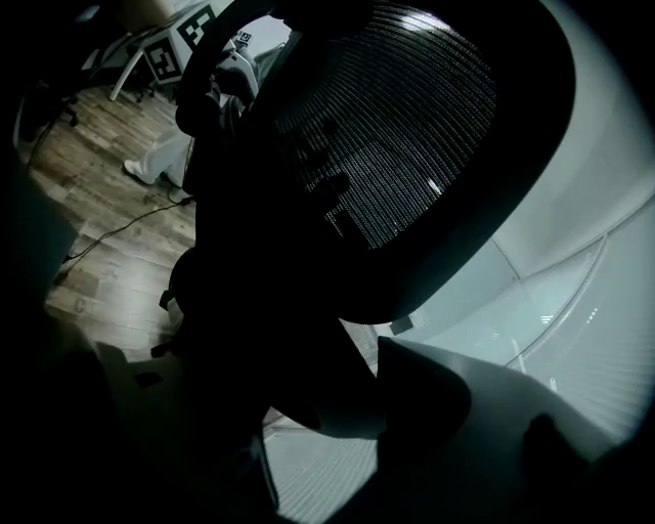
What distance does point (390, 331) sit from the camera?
1.631 metres
